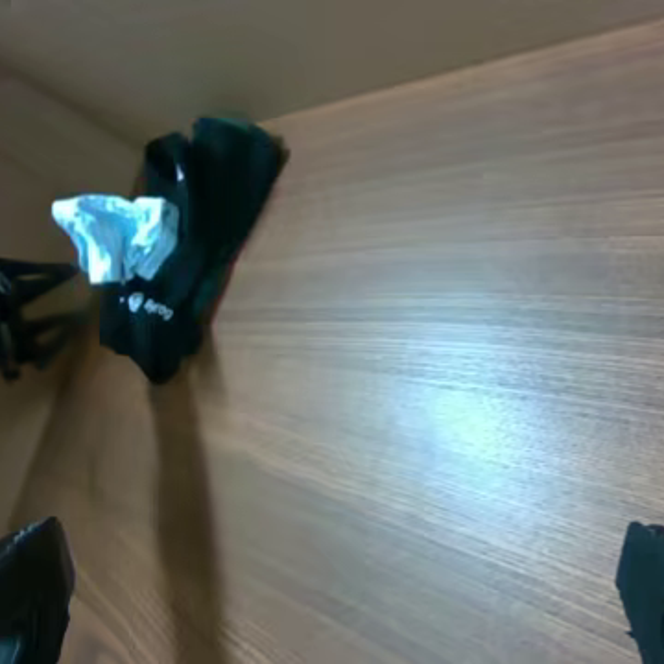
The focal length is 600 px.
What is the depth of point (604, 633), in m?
0.314
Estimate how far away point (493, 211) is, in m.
0.452
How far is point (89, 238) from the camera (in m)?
0.610
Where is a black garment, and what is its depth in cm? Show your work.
Location: (211, 172)
Edges: (122, 354), (230, 121)
Apparent size = √((230 − 122)² + (354 − 121)²) = 257 px
Physical size ≈ 28.8 cm
Depth = focal length × physical size ÷ apparent size = 600 × 28.8 ÷ 257 = 67.2 cm
